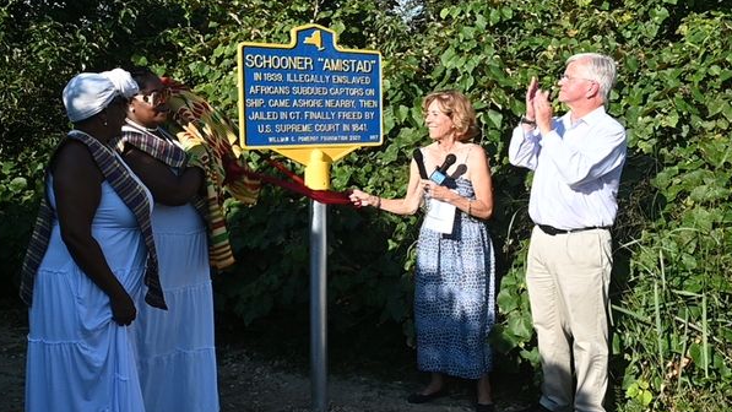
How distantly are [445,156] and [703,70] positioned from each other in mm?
1507

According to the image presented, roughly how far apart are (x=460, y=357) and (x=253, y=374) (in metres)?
1.42

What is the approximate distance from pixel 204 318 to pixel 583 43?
2.97 meters

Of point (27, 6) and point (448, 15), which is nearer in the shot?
point (448, 15)

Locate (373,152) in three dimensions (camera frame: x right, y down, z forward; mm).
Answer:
(47, -344, 5067)

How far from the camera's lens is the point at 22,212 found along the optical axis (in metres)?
6.48

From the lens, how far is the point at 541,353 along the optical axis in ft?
13.2

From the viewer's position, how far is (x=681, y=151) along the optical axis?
13.9ft

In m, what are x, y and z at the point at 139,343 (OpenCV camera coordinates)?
(-1.04, 0.63, 3.61)

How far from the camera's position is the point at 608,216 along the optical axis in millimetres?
3697

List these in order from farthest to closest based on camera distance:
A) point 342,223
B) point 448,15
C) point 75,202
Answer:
point 448,15 → point 342,223 → point 75,202

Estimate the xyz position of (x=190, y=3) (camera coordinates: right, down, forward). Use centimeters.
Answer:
(-168, -195, 750)

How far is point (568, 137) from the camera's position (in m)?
3.63

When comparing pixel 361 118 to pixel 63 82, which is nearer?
pixel 361 118

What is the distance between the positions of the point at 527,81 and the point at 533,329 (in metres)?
1.53

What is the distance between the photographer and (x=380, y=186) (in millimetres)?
4824

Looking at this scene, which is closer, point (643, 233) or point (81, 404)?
point (81, 404)

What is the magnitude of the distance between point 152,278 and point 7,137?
4568mm

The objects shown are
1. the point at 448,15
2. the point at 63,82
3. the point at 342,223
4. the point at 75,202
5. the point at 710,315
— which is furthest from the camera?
the point at 63,82

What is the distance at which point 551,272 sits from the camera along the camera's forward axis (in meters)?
3.86

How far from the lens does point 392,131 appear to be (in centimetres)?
498

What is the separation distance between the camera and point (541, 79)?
190 inches

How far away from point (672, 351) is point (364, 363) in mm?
1907
